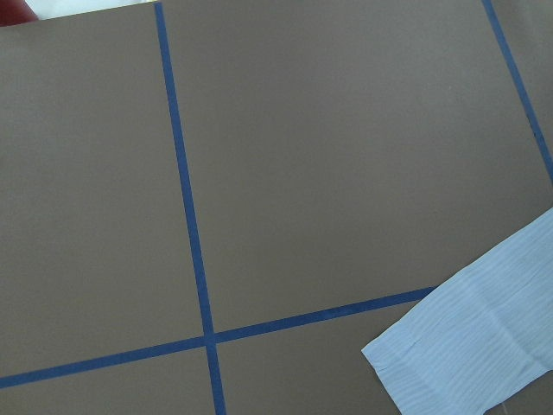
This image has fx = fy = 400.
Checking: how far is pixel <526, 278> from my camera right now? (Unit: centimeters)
41.3 cm

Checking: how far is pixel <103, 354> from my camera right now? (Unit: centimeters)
38.8 cm

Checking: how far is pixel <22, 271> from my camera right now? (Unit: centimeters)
40.5 cm

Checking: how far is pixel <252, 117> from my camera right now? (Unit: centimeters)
45.1 cm

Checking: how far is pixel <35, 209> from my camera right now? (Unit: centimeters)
42.0 cm

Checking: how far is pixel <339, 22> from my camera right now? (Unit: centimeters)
48.3 cm

